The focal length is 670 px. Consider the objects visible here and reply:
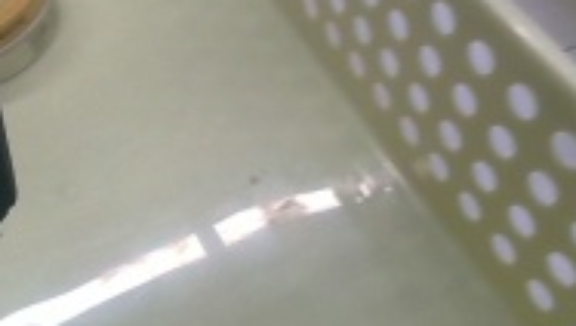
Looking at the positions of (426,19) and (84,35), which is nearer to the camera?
(426,19)

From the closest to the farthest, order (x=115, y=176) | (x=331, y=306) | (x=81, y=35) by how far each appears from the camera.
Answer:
(x=331, y=306)
(x=115, y=176)
(x=81, y=35)

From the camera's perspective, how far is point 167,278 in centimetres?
20.0

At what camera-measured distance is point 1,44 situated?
22.2cm

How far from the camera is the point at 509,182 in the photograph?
16.7cm

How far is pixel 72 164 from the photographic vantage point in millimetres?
219

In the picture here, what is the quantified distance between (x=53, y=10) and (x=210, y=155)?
3.61 inches

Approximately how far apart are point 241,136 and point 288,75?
30 millimetres

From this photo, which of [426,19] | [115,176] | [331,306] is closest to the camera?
[426,19]

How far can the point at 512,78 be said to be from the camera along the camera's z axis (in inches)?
5.88

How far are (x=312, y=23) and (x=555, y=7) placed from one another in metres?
0.10

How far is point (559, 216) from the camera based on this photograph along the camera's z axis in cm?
15.5

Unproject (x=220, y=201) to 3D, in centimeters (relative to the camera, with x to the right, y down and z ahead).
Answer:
(-2.1, 1.2, 21.2)

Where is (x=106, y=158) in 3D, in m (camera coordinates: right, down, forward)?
(-0.059, -0.002, 0.220)

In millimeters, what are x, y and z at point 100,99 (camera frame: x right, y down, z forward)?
(-65, -22, 233)

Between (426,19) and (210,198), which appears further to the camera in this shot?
(210,198)

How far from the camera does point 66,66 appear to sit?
0.24 meters

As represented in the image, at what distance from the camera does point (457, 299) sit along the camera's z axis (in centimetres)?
19.5

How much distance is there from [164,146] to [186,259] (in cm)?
4.1

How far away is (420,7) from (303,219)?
0.247ft

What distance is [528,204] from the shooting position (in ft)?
0.54

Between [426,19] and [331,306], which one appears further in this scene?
[331,306]

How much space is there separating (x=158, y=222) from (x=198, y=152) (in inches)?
1.08
